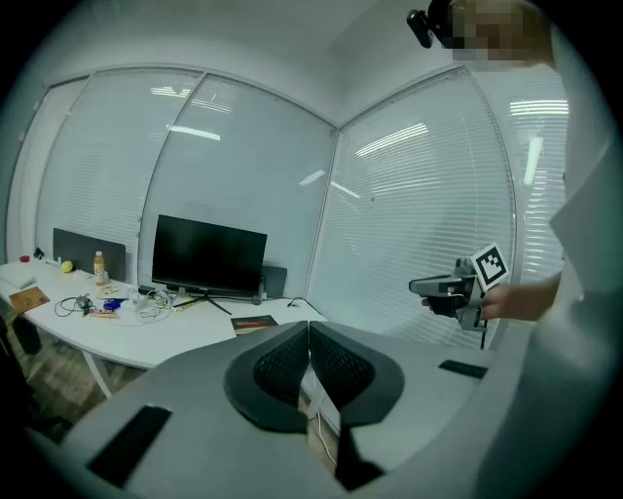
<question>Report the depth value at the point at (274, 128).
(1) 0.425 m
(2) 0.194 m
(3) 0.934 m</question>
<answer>3</answer>
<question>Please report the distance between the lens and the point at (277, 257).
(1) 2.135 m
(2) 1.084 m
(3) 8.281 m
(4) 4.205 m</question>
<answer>2</answer>
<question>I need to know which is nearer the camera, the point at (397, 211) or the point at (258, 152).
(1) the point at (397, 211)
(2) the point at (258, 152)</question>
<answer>1</answer>
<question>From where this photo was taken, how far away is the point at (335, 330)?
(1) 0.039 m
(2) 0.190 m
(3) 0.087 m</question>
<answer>3</answer>
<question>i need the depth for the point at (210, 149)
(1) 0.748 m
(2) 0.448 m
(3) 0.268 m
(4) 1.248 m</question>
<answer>1</answer>
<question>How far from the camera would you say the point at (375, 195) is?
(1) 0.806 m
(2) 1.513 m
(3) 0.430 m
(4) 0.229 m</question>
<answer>1</answer>
